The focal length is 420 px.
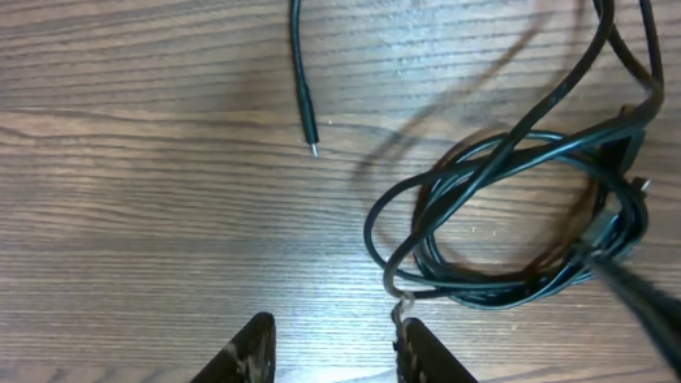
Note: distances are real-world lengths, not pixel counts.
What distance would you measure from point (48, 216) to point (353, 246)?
0.569ft

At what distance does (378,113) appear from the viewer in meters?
0.226

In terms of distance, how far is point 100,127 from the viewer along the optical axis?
0.734 ft

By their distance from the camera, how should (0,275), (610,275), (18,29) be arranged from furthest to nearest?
(0,275) > (18,29) > (610,275)

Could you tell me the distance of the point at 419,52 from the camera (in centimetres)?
21.7

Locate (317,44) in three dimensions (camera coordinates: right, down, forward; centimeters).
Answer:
(-1.2, -7.5, 21.5)

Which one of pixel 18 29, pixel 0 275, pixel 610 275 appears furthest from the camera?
pixel 0 275

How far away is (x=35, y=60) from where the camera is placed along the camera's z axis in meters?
0.212

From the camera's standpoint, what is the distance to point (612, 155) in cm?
23.1

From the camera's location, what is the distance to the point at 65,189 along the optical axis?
0.233m

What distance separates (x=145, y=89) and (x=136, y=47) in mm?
21

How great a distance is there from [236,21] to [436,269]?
17.6cm

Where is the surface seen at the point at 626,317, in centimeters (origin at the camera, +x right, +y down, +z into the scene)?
(18.6, 8.1, 27.1)

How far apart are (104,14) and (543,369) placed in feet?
1.098

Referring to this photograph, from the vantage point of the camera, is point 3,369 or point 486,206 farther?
point 3,369

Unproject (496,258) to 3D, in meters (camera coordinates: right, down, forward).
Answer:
(0.094, 0.040, 0.255)

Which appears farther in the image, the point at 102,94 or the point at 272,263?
the point at 272,263

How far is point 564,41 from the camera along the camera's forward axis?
0.217 m

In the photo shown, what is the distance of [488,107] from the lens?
0.744 ft

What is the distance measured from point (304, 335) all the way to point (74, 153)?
0.169 metres

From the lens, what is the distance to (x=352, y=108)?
225 millimetres

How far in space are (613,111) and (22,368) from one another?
387 mm

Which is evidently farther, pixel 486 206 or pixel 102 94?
pixel 486 206
